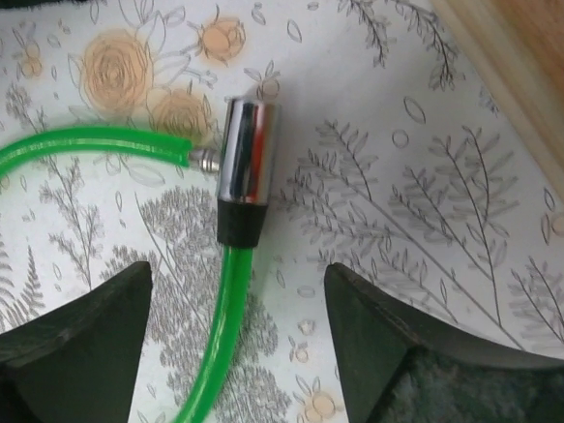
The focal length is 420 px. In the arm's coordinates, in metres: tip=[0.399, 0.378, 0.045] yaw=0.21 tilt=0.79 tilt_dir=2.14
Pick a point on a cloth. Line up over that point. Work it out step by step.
Cloth: pixel (416, 199)
Going straight down, the gripper lands at: (266, 250)
Gap right in the image: about 0.060 m
Gap up in the image: about 0.024 m
Image right, in the arm's axes = (cos(yaw), sin(yaw)) = (cos(0.21), sin(0.21)) = (0.978, 0.208)
Image up, in the arm's axes = (-sin(yaw), cos(yaw)) = (-0.208, 0.978)
Move = gap right * image right + gap up * image up = 0.060 * (0.978, 0.208) + 0.024 * (-0.208, 0.978) = (0.054, 0.036) m
Goal = tip + move = (0.399, 0.378) + (0.054, 0.036) = (0.453, 0.414) m
Distance to move = sqrt(0.054^2 + 0.036^2) = 0.065 m
Lined up before moving (within 0.02 m)? 0.065 >= 0.02, so no
